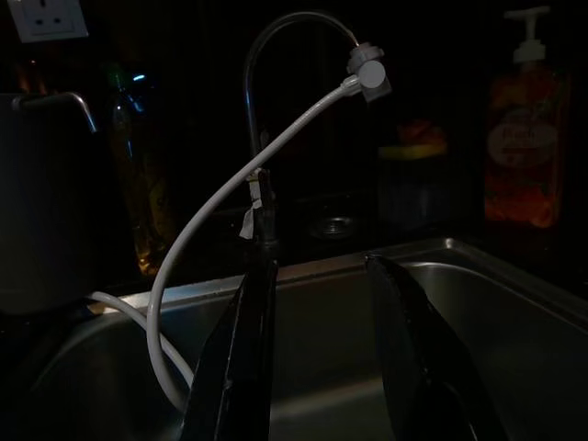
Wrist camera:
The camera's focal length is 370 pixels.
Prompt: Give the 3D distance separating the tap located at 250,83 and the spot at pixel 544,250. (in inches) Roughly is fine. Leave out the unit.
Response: 17

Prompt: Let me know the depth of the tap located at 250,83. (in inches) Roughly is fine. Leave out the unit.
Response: 19

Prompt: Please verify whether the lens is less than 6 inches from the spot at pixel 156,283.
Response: No

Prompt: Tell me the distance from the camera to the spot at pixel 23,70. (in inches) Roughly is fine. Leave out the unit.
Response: 19

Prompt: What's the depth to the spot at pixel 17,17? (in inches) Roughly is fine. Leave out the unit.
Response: 19

